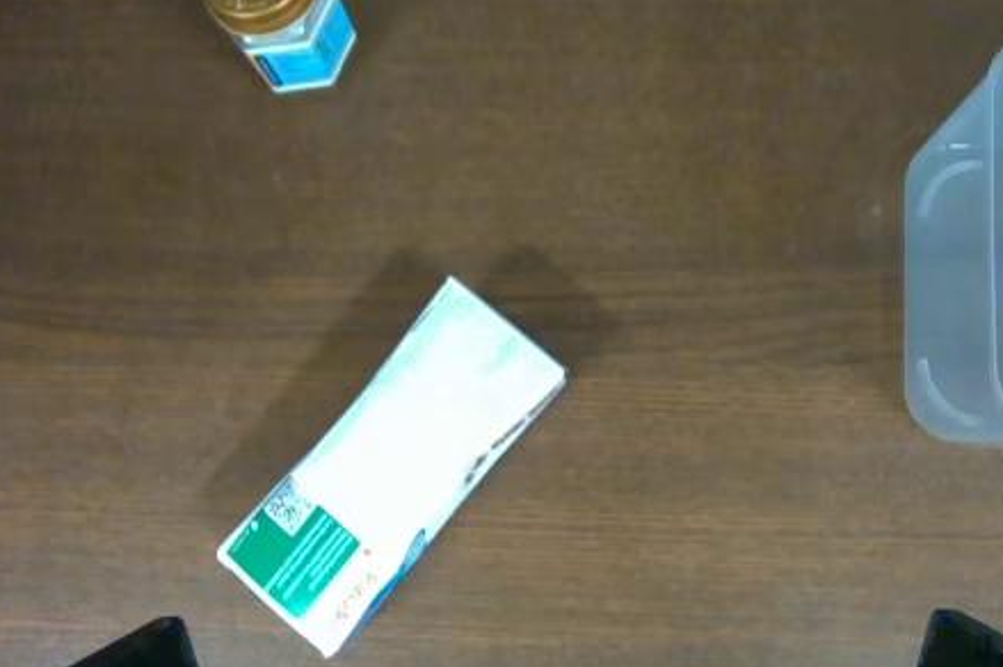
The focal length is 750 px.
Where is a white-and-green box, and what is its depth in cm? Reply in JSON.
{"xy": [336, 535], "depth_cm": 23.3}
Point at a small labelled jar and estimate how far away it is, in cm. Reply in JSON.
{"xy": [279, 14], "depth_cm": 24.8}
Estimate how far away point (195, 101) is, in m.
0.290
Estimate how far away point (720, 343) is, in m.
0.274
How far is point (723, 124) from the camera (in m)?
0.285
